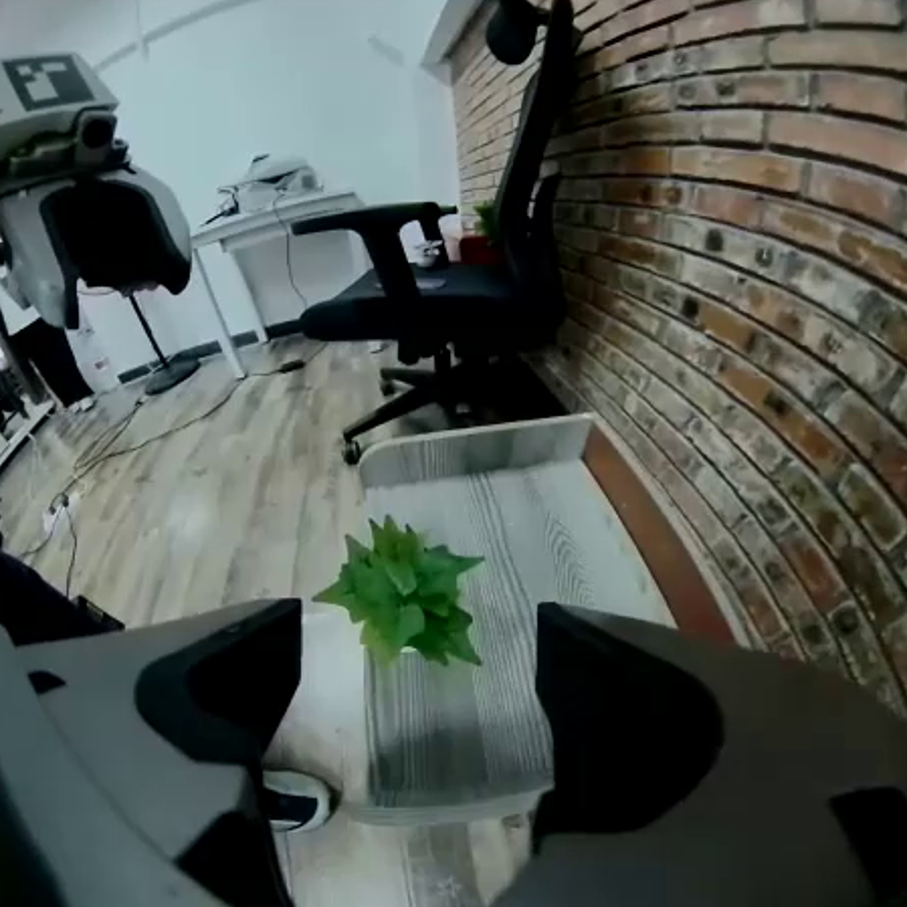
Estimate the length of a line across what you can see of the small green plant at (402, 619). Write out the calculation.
Physical size: about 8.8 cm
Edges: (382, 665), (436, 545)
Size in pixels = sqrt((436 - 382)^2 + (665 - 545)^2) = 132 px
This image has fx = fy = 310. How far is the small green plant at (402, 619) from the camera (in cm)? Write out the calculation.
Depth = focal length * physical size / size in pixels = 310 * 8.8 / 132 = 20.7 cm
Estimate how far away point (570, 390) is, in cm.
81.7
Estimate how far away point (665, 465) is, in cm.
50.9
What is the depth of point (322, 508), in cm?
82.1
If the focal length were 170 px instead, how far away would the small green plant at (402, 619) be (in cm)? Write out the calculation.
Depth = focal length * physical size / size in pixels = 170 * 8.8 / 132 = 11.3 cm
